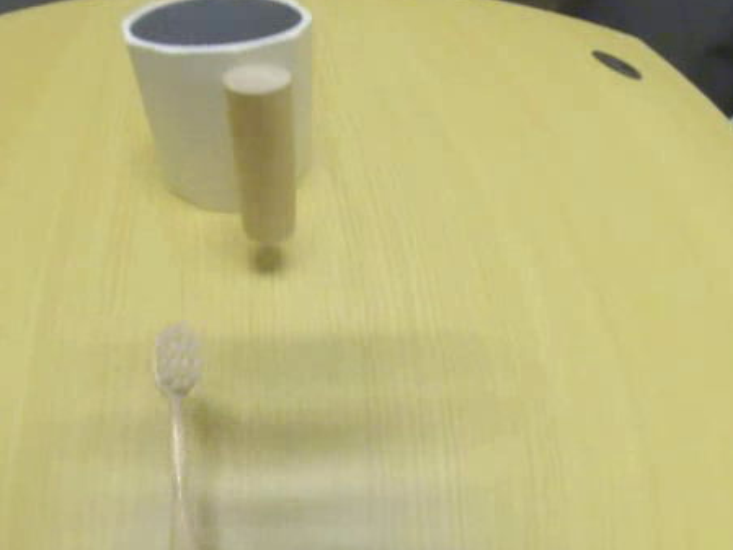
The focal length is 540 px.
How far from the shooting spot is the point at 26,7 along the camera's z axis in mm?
472

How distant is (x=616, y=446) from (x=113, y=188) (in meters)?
0.281

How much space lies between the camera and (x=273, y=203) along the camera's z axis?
0.196m

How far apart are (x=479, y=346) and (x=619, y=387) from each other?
0.249 ft

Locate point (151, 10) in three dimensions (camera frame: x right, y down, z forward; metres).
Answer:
(-0.084, -0.146, 0.204)

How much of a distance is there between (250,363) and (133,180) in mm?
137

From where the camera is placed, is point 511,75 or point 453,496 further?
point 511,75

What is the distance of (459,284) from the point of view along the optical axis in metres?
0.241

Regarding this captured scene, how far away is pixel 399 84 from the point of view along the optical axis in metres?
0.353

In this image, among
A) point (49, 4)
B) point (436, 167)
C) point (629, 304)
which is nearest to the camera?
point (629, 304)

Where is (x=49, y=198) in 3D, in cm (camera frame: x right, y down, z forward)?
(-16.2, -5.3, 24.1)

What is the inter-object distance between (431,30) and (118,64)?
0.272 metres

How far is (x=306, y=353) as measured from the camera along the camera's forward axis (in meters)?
0.205

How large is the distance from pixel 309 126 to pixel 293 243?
6.6 cm

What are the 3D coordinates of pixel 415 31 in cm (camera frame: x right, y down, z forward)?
(6.3, -24.6, 42.7)

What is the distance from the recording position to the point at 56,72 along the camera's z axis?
333 millimetres

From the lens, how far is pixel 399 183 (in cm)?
27.9

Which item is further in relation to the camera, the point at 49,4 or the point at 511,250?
the point at 49,4

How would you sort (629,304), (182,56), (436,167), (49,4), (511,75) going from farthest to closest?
(49,4), (511,75), (436,167), (629,304), (182,56)

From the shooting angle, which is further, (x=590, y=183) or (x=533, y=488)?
(x=590, y=183)

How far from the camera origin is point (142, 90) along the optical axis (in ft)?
0.665

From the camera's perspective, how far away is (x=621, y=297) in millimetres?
257

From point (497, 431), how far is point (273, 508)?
0.094 m
